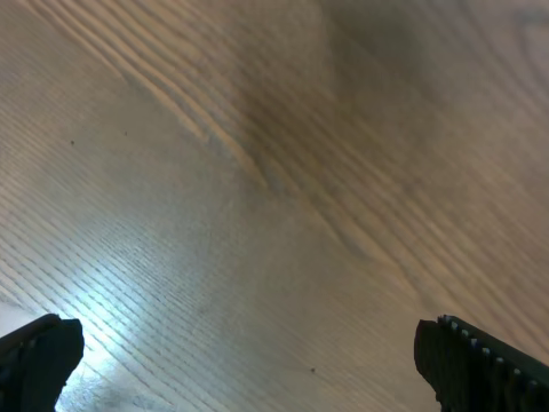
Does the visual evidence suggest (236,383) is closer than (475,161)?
Yes

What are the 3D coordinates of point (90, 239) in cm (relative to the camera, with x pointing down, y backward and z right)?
(2.6, -27.3, -14.0)

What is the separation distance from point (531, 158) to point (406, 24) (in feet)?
0.52

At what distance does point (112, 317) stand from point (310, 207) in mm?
176

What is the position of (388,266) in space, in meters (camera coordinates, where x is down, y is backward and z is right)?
(0.050, -0.314, 0.093)

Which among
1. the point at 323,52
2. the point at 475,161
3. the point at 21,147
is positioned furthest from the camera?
the point at 475,161

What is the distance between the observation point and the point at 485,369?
7.6 cm

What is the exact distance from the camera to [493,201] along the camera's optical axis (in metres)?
0.33

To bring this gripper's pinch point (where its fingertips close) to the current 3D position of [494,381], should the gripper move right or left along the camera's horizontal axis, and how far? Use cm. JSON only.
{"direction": "right", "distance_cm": 4.9}

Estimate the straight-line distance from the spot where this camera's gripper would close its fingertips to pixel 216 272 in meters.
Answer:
0.20

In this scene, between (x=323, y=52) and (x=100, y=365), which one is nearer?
(x=100, y=365)

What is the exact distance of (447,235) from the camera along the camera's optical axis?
32.3 centimetres

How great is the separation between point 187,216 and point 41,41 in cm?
17.1

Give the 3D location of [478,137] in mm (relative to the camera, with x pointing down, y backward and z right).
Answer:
(-58, -327, 174)

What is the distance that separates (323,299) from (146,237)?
5.85 inches

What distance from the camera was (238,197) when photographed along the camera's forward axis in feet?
0.96

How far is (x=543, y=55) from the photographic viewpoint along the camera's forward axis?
337 mm

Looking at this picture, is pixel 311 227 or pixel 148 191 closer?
pixel 148 191

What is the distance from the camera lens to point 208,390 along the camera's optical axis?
28.9 centimetres

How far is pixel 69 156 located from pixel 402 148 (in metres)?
0.27

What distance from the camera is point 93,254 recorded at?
27.4 cm

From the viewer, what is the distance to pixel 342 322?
30.7 centimetres

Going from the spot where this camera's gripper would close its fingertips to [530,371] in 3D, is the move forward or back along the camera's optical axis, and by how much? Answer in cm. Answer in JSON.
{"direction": "back", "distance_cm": 2.5}

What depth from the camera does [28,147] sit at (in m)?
0.27

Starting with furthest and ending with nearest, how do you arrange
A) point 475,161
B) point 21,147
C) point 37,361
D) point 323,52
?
point 475,161, point 323,52, point 21,147, point 37,361

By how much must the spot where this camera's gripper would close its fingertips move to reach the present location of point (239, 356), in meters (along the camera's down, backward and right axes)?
(0.086, -0.198, -0.021)
